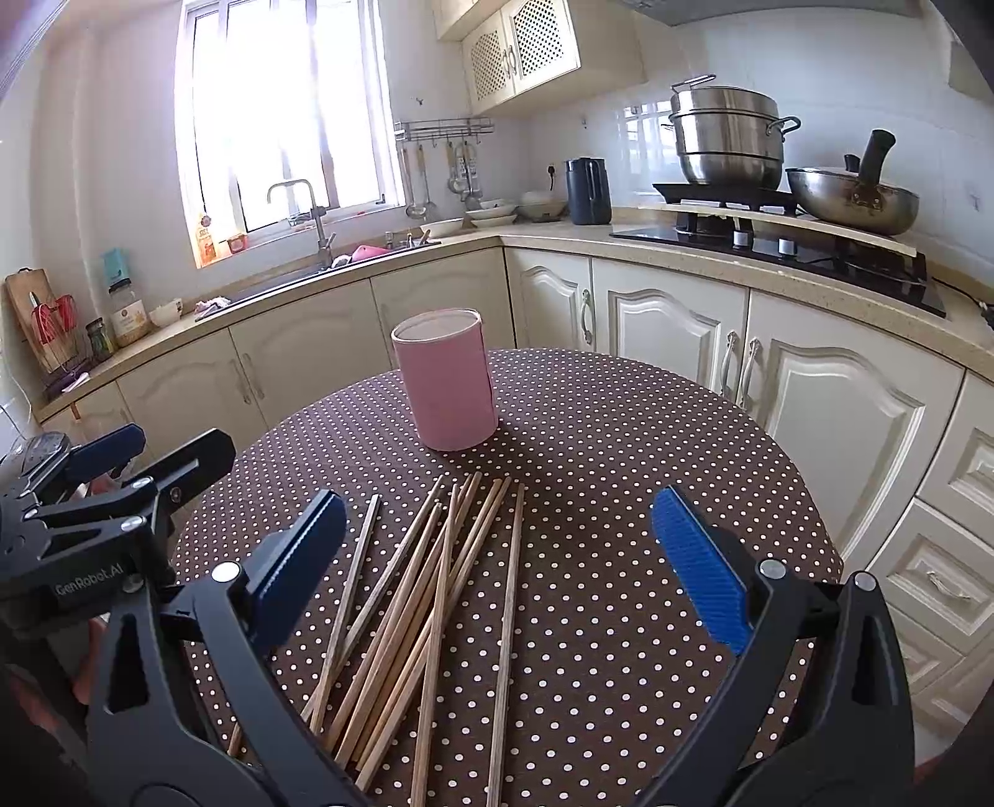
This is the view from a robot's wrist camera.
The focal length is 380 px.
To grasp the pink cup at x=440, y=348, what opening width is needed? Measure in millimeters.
76 millimeters
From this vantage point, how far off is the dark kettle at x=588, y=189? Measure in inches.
44.1 inches
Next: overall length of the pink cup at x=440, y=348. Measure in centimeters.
13.8 centimeters
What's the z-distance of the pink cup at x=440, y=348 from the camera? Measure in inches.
12.1 inches
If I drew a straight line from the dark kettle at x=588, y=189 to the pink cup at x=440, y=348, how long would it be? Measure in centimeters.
106.6 centimeters
